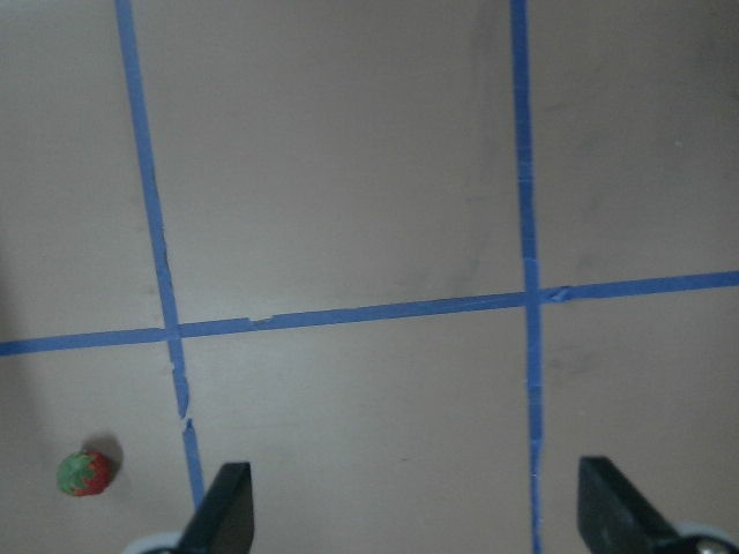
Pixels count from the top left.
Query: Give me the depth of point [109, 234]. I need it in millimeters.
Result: Point [109, 234] sits about 360 mm away.
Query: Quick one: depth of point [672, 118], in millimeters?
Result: About 333 mm.
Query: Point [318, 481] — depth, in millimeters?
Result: 387 mm or so.
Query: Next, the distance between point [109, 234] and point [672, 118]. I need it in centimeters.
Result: Close to 37.2 cm.
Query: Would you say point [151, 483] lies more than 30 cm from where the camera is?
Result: Yes
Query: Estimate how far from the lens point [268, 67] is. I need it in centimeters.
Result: Roughly 33.7 cm from the viewpoint.
